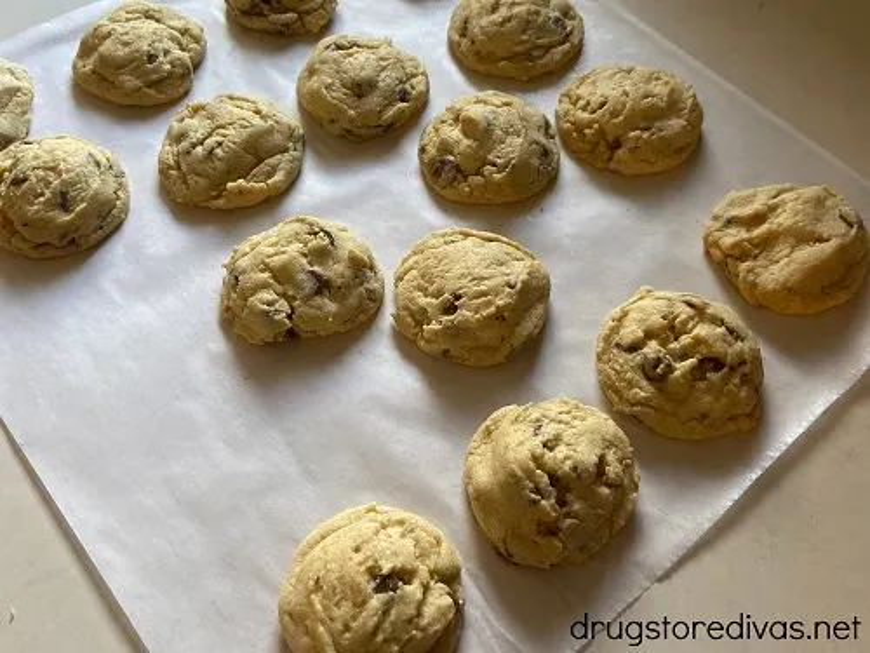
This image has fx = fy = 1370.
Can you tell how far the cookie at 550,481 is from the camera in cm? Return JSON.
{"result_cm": 45.5}
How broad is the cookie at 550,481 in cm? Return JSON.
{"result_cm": 5.8}
